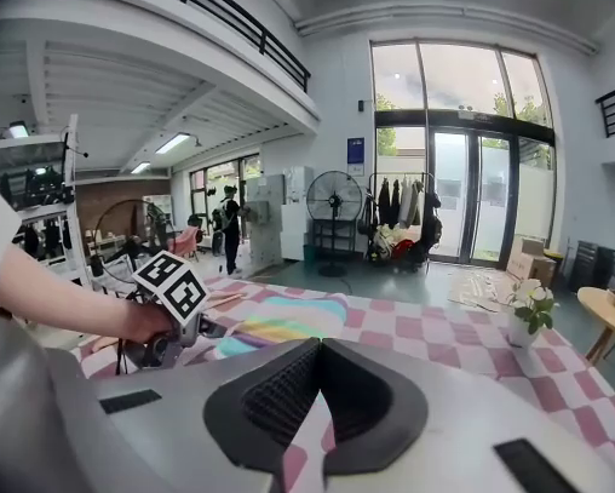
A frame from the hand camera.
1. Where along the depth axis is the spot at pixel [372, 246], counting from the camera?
about 2.91 metres
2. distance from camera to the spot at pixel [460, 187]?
about 2.47 metres
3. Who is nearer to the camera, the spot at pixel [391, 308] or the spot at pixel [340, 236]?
the spot at pixel [391, 308]
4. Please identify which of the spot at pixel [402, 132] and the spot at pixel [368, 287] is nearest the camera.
the spot at pixel [368, 287]
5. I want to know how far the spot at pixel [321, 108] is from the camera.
about 2.95 metres
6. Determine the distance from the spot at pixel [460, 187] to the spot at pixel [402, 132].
about 1.40 metres
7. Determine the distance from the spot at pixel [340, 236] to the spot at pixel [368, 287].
about 1.27 metres
